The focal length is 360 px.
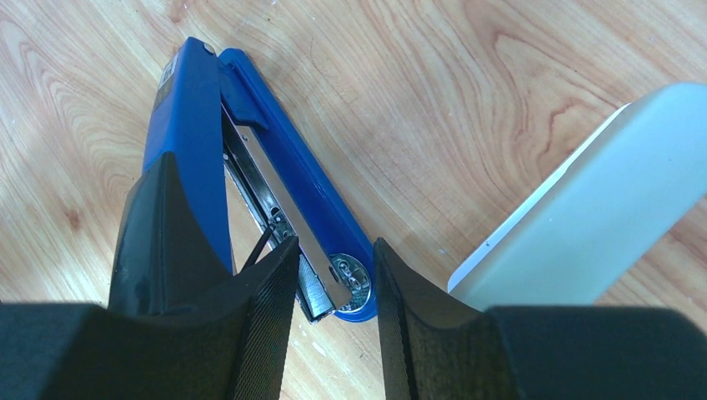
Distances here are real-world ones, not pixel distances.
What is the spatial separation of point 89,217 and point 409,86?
0.230 metres

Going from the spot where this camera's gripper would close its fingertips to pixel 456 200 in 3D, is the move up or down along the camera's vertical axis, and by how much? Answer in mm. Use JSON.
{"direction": "up", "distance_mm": 18}

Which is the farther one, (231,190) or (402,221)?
(231,190)

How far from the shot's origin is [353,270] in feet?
0.534

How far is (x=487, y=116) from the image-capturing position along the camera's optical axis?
15.2 centimetres

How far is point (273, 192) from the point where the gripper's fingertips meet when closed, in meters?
0.037

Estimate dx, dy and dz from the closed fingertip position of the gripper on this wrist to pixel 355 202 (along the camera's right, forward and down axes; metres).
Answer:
(0.009, 0.026, -0.017)

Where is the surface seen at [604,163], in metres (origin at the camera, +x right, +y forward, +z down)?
(0.073, 0.102, -0.010)

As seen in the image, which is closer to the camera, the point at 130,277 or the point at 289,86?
the point at 130,277

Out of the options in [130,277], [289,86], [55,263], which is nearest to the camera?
[130,277]

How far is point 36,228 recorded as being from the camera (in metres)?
0.265

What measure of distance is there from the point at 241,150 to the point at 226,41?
7.5cm

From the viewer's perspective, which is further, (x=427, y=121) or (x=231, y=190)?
(x=231, y=190)

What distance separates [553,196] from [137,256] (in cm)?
12.0

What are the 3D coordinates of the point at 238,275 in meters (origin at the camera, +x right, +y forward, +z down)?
(-0.031, 0.100, 0.022)

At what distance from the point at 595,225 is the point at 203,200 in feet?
0.388

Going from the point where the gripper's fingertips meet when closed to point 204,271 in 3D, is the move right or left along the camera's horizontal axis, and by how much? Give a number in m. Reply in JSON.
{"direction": "left", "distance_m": 0.034}

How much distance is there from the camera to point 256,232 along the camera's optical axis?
0.645ft

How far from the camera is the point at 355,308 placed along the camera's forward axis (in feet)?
0.554

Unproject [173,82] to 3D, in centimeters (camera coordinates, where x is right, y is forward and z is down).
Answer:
(-7.1, 14.3, -4.6)

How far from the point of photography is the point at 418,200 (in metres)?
0.164

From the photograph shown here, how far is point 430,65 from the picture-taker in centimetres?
15.9

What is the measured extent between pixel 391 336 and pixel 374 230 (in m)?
0.091

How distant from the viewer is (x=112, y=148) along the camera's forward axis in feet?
0.762

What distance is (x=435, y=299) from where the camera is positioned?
0.084 m

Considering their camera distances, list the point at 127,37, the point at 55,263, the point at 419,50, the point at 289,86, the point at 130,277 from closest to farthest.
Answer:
the point at 130,277 → the point at 419,50 → the point at 289,86 → the point at 127,37 → the point at 55,263

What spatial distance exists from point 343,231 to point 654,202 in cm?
11.4
